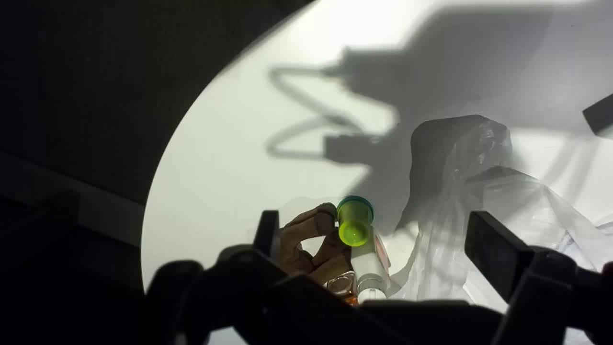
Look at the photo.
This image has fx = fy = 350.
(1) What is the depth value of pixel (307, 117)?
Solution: about 44.5 cm
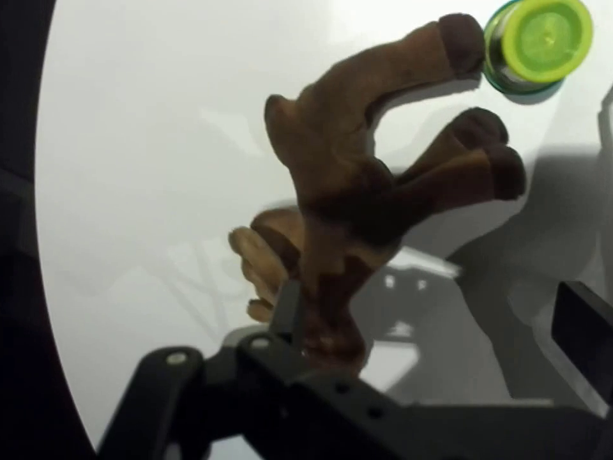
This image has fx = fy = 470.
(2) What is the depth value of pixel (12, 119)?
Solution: about 124.3 cm
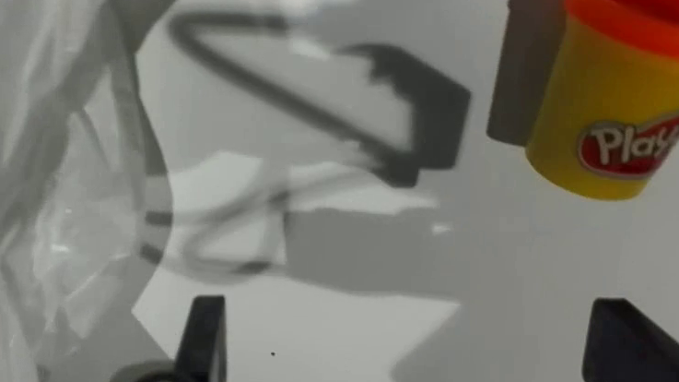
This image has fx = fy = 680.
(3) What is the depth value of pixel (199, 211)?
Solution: about 25.5 cm
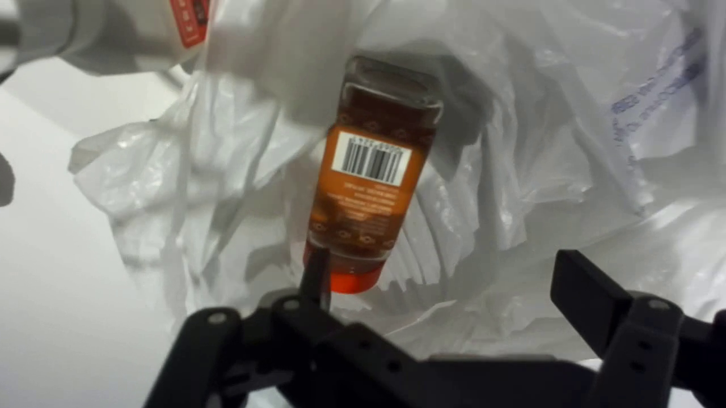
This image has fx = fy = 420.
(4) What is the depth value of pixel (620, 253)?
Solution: about 22.4 cm
